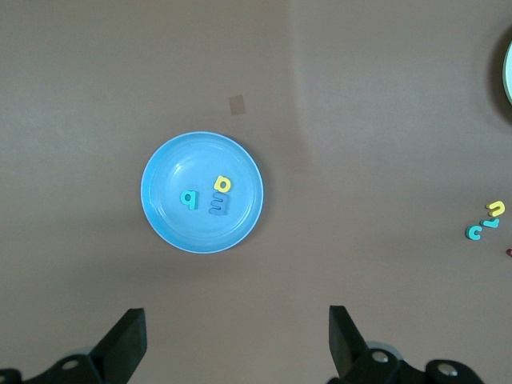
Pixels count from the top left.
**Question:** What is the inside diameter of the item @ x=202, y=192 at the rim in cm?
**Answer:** roughly 19 cm

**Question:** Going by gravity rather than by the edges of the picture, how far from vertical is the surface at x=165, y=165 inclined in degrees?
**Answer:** roughly 67°

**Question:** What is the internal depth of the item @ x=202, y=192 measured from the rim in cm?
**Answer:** roughly 2 cm

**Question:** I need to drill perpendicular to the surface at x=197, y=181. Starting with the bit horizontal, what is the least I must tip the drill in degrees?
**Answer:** roughly 90°

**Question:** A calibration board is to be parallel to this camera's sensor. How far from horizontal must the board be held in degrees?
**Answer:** roughly 7°

